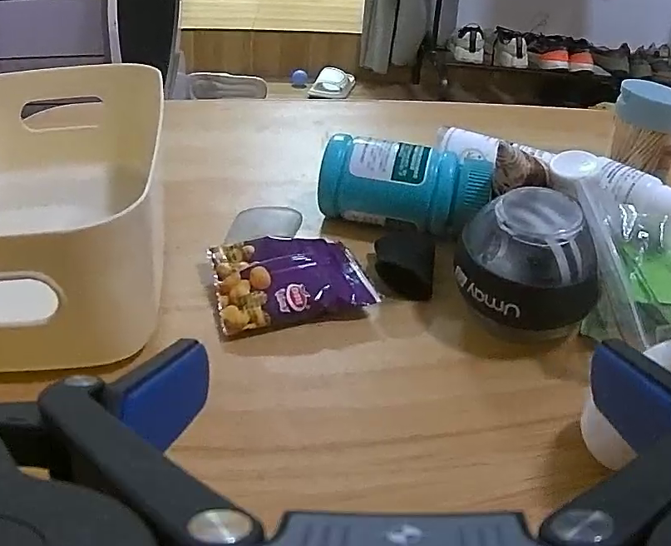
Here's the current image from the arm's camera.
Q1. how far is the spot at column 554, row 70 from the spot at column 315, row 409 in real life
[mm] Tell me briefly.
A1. Roughly 1910 millimeters in a straight line.

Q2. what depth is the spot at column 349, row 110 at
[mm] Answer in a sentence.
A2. It's roughly 494 millimeters from the lens.

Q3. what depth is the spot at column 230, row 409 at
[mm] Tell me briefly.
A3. Estimated at 236 millimeters.

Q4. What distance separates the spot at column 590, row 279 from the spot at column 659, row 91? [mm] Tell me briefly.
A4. 195 millimeters or so.

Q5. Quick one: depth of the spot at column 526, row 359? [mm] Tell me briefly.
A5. Depth: 265 millimeters.

